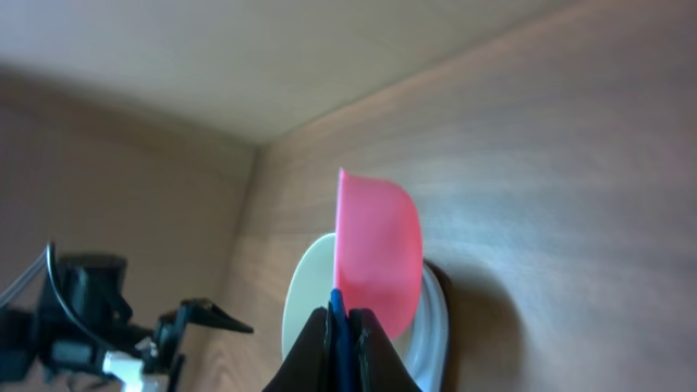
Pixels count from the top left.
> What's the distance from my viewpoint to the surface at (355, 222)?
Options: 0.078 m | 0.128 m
0.128 m
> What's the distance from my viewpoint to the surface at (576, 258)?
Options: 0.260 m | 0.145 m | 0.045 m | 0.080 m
0.260 m
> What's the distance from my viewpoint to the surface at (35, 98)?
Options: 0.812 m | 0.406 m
0.812 m
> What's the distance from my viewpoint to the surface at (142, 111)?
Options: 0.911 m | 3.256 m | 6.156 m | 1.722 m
0.911 m
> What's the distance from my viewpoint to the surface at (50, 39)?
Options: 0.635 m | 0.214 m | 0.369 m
0.635 m
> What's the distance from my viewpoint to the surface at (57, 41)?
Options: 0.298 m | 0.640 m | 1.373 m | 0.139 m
0.640 m
